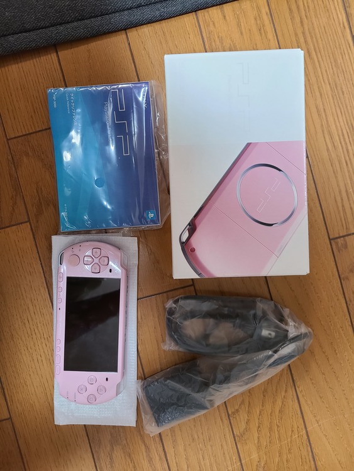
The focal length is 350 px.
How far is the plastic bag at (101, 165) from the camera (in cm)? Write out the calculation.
Opposite edges: (110, 84), (110, 229)
True span ~ 15.1 cm
Span in the image = 229 - 84 = 145 px
Distance from the camera = focal length * true span / span in the image = 350 * 15.1 / 145 = 36.4 cm
